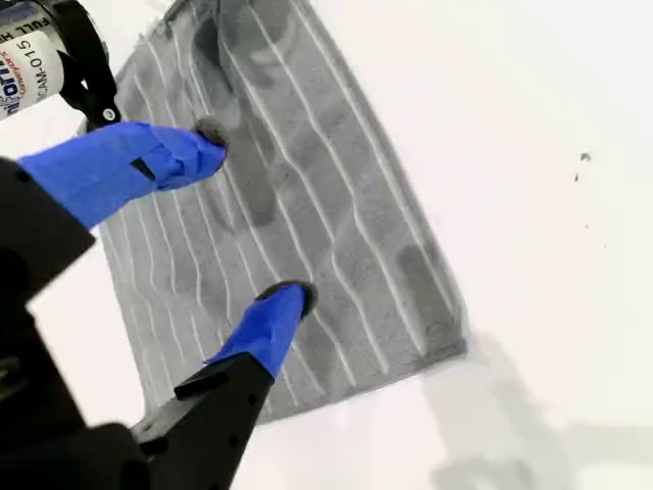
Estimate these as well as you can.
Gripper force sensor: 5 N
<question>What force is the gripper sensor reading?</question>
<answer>5 N</answer>
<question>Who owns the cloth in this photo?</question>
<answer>Can't tell from the photo.</answer>
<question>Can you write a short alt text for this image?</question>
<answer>A robot gripper with blue-covered fingers over a grey striped cloth on a white surface.</answer>
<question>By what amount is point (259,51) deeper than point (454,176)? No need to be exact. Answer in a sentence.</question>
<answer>Seen from the camera, point (259,51) lies further off than point (454,176) by about 77 mm.</answer>
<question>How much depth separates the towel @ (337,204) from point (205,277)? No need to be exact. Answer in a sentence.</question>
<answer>Along the optical axis, point (205,277) is offset behind the towel @ (337,204) by 76 mm.</answer>
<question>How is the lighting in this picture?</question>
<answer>The lighting is bright, with the white surface looking washed out and some soft shadows visible.</answer>
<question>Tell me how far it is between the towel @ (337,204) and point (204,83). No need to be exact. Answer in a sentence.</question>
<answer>As the crow flies, the towel @ (337,204) to point (204,83) is 148 mm.</answer>
